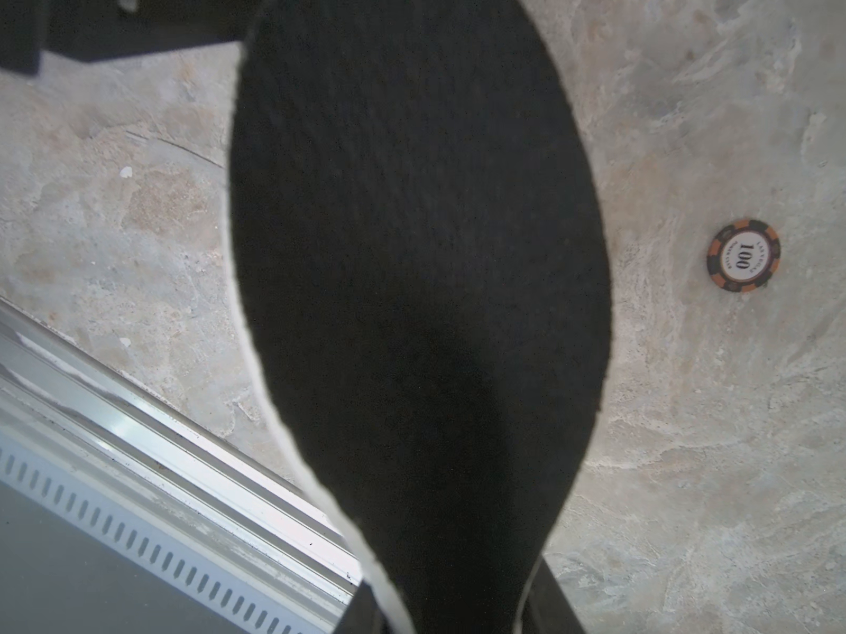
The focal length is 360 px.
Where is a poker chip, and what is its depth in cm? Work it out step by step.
Location: (745, 249)
Edges: (707, 255), (780, 255)
Size in pixels = 780 - 707 = 73 px
Real size ≈ 4.3 cm
Depth = focal length × real size / size in pixels = 360 × 4.3 / 73 = 21.2 cm
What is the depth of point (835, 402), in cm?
23.1
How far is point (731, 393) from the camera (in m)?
0.23
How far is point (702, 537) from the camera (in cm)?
25.3
